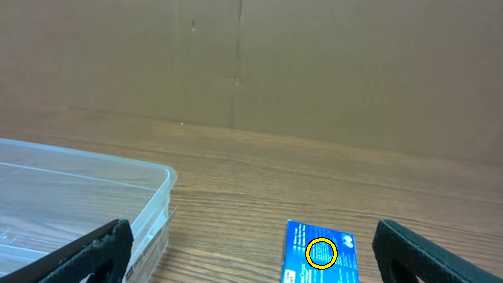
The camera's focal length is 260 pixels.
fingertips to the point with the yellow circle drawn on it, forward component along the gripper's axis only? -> 132 mm
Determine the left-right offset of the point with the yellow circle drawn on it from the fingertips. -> Right: 79 mm
